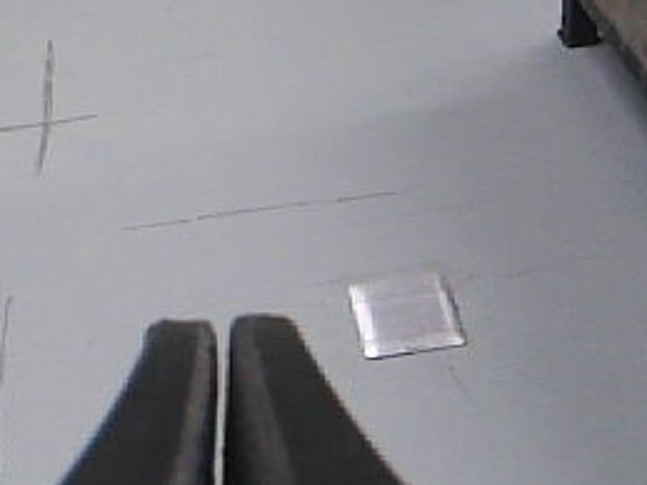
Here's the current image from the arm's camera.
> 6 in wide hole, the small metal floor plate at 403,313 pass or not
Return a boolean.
True
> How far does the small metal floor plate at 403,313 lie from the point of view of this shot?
~1431 mm.
